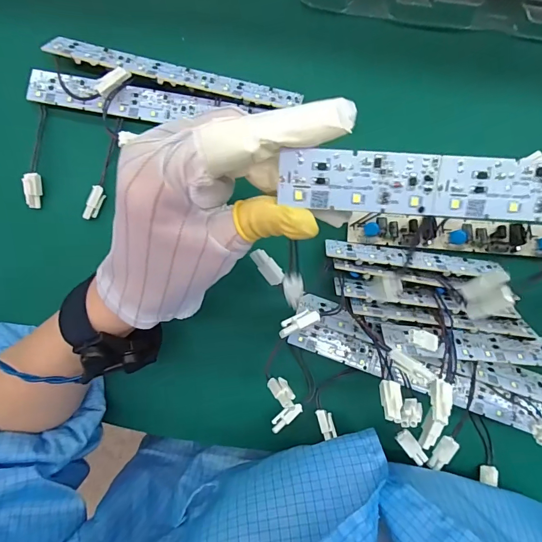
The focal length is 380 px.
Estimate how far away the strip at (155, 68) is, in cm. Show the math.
Edge pixels: (43, 44), (298, 104)
Physical span ~ 19.2 cm
Apparent span = sqrt((298 - 43)**2 + (104 - 44)**2) = 262 px
Distance from the camera = focal length * physical span / apparent span = 380 * 19.2 / 262 = 27.8 cm
